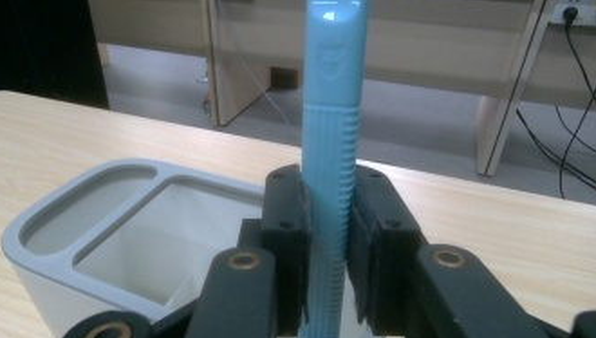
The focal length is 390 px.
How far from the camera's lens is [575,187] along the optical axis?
58.16 inches

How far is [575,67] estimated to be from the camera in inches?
47.90

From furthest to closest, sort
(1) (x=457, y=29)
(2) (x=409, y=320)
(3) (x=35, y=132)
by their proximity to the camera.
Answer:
1. (1) (x=457, y=29)
2. (3) (x=35, y=132)
3. (2) (x=409, y=320)

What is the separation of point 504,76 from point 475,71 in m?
0.092

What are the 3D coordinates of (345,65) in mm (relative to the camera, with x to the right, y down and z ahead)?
(9, -20, 75)

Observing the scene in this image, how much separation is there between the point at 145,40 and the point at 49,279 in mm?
1785

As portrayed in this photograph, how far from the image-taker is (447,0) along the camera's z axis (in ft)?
4.177

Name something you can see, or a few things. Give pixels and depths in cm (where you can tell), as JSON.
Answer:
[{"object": "white holder", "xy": [76, 226]}, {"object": "light blue toothbrush", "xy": [333, 163], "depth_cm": 8.3}]

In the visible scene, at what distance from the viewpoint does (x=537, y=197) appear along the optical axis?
369 millimetres

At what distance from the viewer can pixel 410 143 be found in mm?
1737

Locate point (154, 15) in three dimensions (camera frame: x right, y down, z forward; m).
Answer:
(-0.601, -0.642, 1.622)

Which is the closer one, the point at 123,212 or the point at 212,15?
the point at 123,212

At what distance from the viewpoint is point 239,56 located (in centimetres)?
160.0

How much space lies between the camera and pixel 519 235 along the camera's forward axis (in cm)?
32.4

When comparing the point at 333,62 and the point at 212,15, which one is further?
the point at 212,15

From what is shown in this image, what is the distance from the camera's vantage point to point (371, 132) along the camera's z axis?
1.804 metres

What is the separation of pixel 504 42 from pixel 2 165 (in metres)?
1.368

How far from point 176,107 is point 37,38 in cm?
83.9
